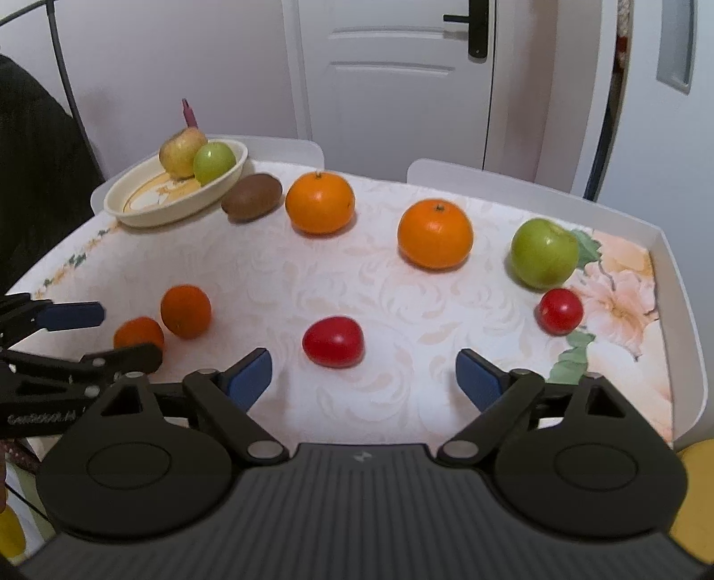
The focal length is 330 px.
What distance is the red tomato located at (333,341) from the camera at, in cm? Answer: It's roughly 18.4 centimetres from the lens.
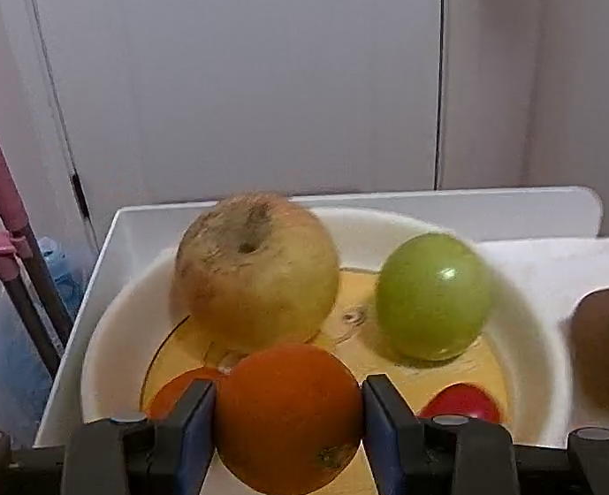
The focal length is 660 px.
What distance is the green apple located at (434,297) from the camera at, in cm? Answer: It's roughly 27.8 centimetres from the lens.
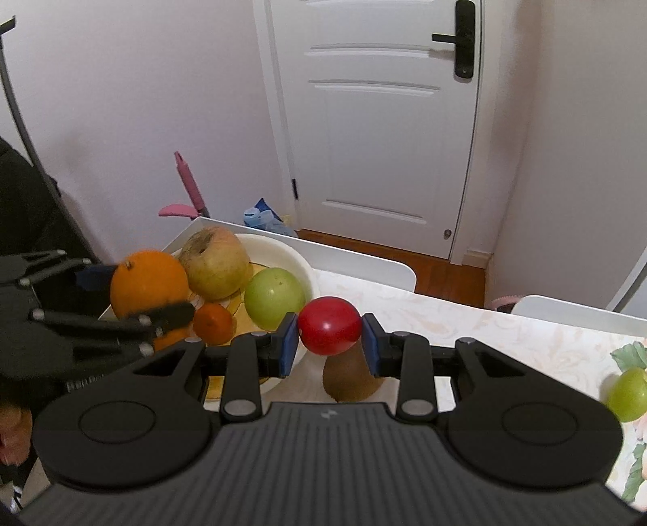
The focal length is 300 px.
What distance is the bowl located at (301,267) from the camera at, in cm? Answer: It's roughly 29.2 centimetres from the lens.
